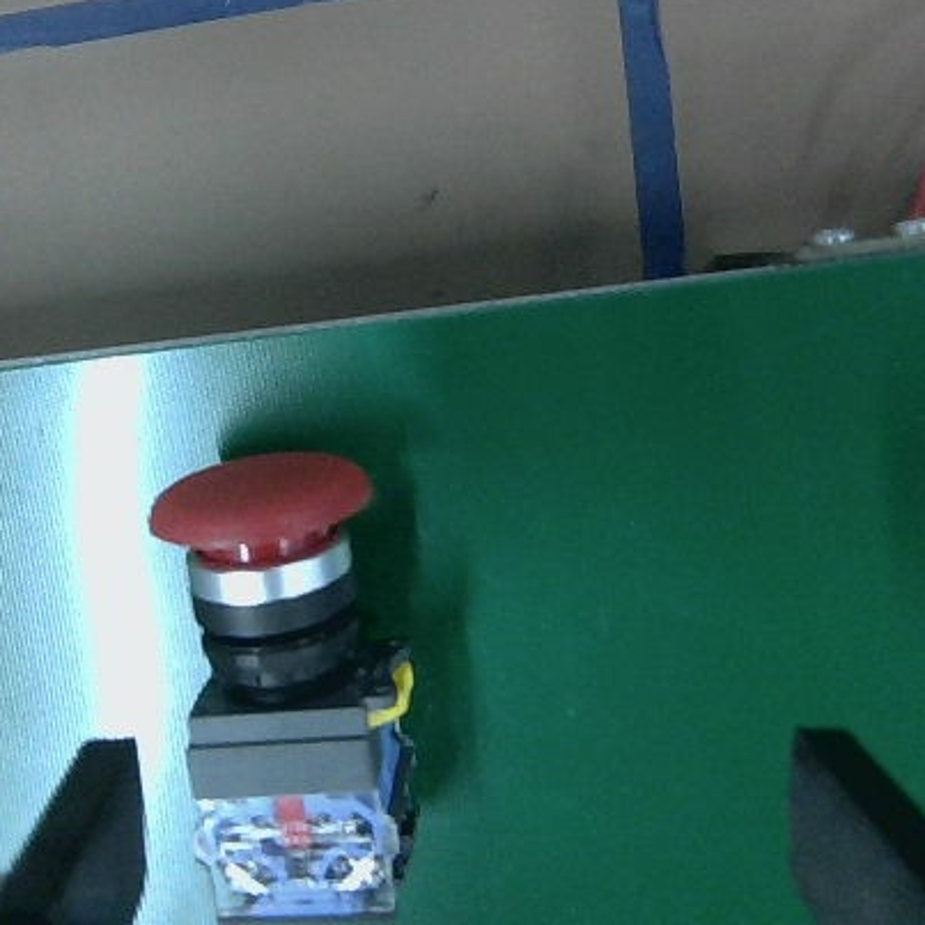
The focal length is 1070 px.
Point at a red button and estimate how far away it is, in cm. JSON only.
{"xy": [267, 510], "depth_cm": 18.0}
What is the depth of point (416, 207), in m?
0.27
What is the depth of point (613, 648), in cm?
20.2
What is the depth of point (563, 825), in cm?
20.6
